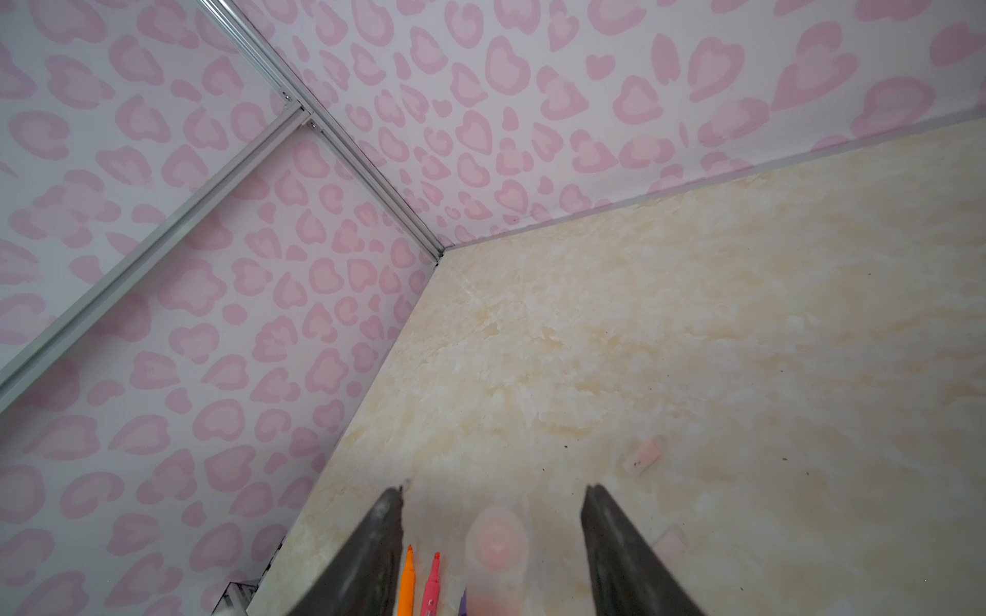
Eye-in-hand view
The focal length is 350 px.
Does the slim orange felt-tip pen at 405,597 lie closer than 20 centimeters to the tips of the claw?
No.

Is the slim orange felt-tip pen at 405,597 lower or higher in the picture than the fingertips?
Lower.

